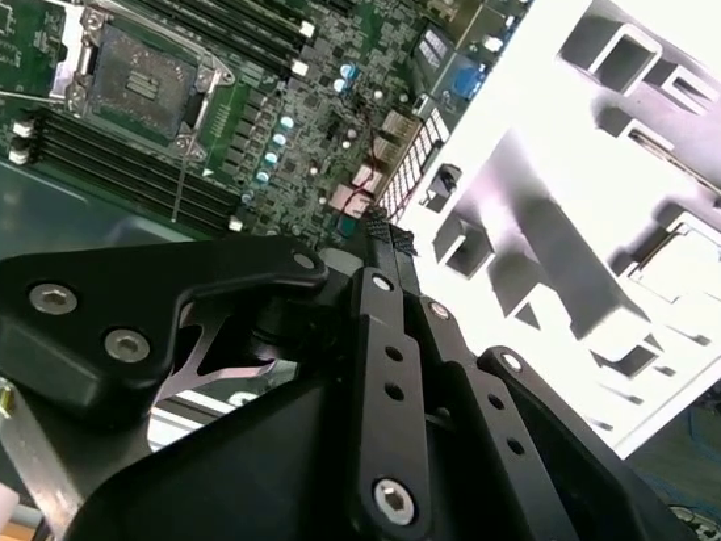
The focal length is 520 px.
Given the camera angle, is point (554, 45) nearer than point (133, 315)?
No

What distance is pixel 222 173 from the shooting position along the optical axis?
1.167 ft

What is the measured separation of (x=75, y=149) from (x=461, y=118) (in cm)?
27.8

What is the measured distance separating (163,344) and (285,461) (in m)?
0.02

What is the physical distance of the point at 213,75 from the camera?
32.1 cm

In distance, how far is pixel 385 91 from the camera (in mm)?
327

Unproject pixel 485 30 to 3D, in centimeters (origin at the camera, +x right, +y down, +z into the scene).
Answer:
(5.0, -9.6, 21.1)

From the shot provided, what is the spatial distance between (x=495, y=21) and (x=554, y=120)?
16.2cm

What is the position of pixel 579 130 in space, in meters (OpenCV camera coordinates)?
(0.147, -0.094, 0.356)

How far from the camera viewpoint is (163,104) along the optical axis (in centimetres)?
32.9

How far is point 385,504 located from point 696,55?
374 mm

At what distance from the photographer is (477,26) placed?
211 mm

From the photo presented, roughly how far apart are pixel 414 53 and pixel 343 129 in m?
0.06

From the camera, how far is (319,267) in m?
0.12

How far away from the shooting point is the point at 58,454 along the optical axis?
6.4cm

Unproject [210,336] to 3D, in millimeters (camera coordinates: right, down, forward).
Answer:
(-28, 13, 97)

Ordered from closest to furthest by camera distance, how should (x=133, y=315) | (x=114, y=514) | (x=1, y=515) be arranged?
1. (x=114, y=514)
2. (x=133, y=315)
3. (x=1, y=515)

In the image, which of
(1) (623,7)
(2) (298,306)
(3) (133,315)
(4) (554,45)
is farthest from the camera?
(1) (623,7)

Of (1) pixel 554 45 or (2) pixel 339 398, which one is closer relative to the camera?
(2) pixel 339 398

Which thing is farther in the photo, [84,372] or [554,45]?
[554,45]

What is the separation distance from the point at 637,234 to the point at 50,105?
42.2 cm

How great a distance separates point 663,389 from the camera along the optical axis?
19.04 inches

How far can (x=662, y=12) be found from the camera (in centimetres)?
31.9
